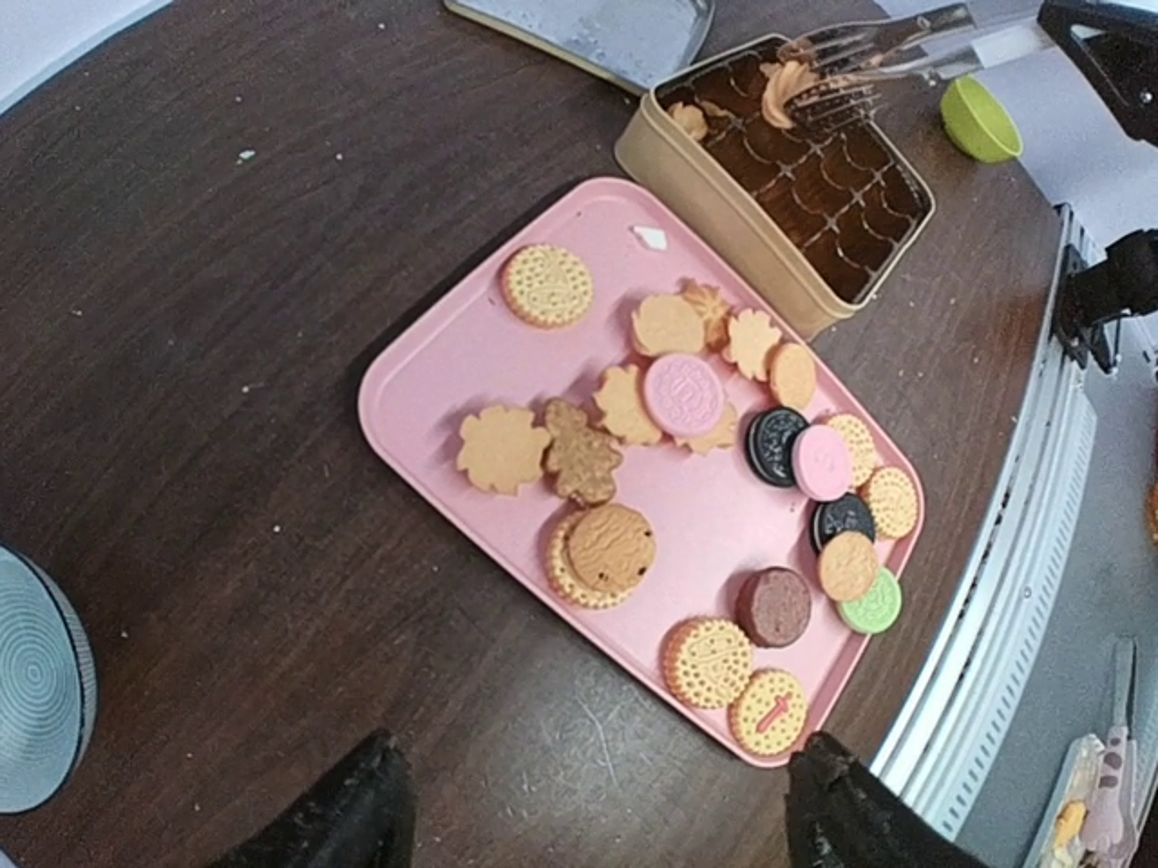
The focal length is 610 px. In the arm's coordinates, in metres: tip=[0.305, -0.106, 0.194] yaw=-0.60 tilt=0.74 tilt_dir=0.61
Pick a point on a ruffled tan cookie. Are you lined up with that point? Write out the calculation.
Ruffled tan cookie: at (621, 398)
Where the gripper would land if lowered vertically: (472, 664)
Offset right in the image ~ 0.065 m
Offset up in the image ~ 0.130 m
Image right, in the arm's axes = (cos(yaw), sin(yaw)) = (cos(-0.60), sin(-0.60)) = (0.825, -0.565)
Image up, in the arm's axes = (-sin(yaw), cos(yaw)) = (0.565, 0.825)
Move = offset right * image right + offset up * image up = 0.065 * (0.825, -0.565) + 0.130 * (0.565, 0.825) = (0.127, 0.071) m
New position = tip + move = (0.305, -0.106) + (0.127, 0.071) = (0.432, -0.035) m
Length of the move = sqrt(0.127**2 + 0.071**2) = 0.145 m
Lined up (within 0.02 m)? 0.145 >= 0.02, so no
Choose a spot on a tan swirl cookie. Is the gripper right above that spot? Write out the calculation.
Tan swirl cookie: at (500, 456)
Where the gripper would land if lowered vertically: (472, 664)
Offset right in the image ~ 0.007 m
Offset up in the image ~ 0.096 m
Image right, in the arm's axes = (cos(yaw), sin(yaw)) = (cos(-0.60), sin(-0.60)) = (0.825, -0.565)
Image up, in the arm's axes = (-sin(yaw), cos(yaw)) = (0.565, 0.825)
Move = offset right * image right + offset up * image up = 0.007 * (0.825, -0.565) + 0.096 * (0.565, 0.825) = (0.060, 0.075) m
New position = tip + move = (0.305, -0.106) + (0.060, 0.075) = (0.365, -0.031) m
Length of the move = sqrt(0.060**2 + 0.075**2) = 0.096 m
Lined up (within 0.02 m)? 0.096 >= 0.02, so no
